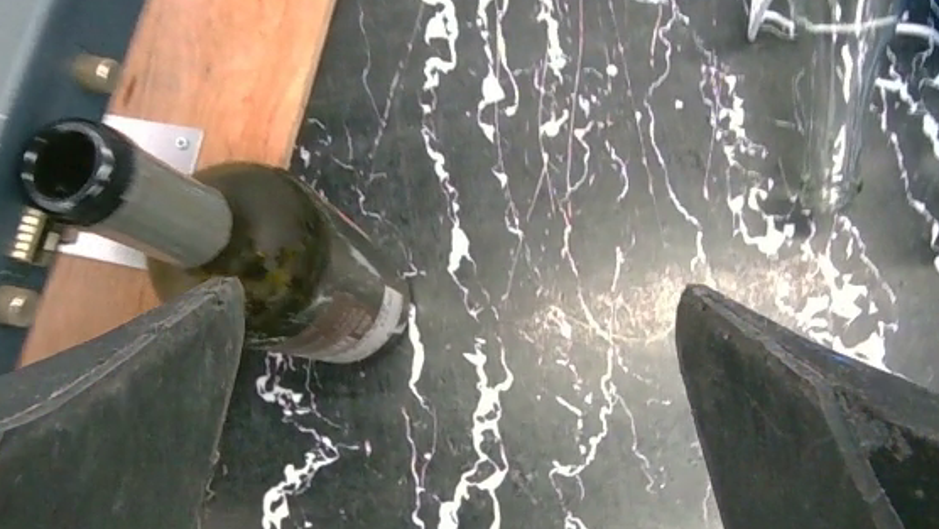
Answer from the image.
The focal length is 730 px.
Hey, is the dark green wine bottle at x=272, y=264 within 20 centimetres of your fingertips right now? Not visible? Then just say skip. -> yes
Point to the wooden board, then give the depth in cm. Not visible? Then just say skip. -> x=222, y=54, 51 centimetres
